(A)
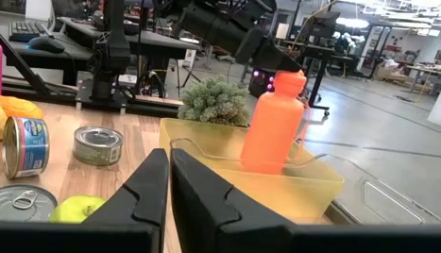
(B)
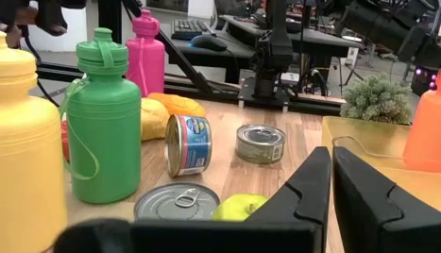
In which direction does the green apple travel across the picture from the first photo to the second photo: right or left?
Right

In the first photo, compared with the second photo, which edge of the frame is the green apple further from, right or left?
Right

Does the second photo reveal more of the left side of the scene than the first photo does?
Yes

